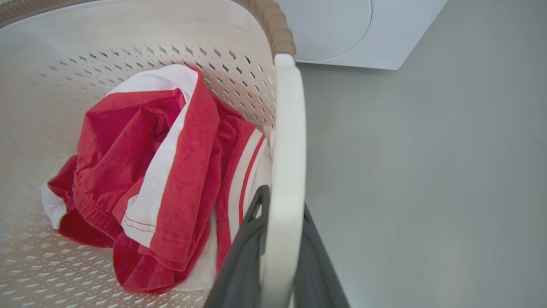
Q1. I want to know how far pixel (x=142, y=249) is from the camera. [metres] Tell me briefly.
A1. From the lens, pixel (x=142, y=249) is about 0.14 m away.

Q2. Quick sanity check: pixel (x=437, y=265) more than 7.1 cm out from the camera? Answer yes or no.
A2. yes

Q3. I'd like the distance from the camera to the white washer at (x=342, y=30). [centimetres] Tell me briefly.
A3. In this image, the depth of the white washer at (x=342, y=30) is roughly 18 cm.

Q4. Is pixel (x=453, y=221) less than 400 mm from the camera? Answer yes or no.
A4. yes

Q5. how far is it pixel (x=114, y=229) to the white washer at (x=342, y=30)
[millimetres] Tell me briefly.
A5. A straight line from pixel (x=114, y=229) to the white washer at (x=342, y=30) would be 269 mm long.

